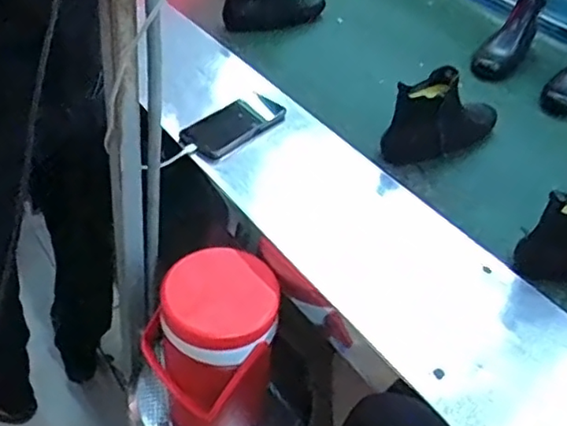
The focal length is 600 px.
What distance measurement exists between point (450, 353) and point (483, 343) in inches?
1.69

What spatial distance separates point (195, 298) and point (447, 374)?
29.4cm

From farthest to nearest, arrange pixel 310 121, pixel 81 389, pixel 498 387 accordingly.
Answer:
pixel 81 389 → pixel 310 121 → pixel 498 387

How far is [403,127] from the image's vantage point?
3.134 ft

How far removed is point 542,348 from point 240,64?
2.339ft

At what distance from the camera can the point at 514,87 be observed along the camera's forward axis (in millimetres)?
1106

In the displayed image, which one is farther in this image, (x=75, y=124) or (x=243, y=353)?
(x=75, y=124)

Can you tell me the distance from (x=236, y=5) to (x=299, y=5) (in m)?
0.136

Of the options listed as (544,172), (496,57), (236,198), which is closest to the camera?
(236,198)

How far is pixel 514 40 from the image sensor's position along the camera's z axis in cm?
125.0

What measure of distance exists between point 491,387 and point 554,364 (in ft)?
0.274

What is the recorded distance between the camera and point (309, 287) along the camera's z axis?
0.725 meters

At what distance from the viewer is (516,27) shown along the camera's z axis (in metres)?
1.250

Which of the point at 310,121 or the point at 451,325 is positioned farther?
the point at 310,121

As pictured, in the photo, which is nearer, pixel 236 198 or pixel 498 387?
pixel 498 387

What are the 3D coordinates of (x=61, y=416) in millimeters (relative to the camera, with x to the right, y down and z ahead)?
(-507, 463, 1363)

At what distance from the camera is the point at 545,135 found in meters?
1.114

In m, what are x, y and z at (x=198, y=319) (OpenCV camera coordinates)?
(-0.100, 0.124, 0.704)

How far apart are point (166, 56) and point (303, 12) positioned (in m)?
0.436

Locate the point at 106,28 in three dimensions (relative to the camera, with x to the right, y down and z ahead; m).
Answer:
(-0.182, -0.189, 0.601)

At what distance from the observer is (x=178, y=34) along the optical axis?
1053mm

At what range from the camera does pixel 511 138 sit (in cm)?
108.8

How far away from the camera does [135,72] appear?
64.7 cm
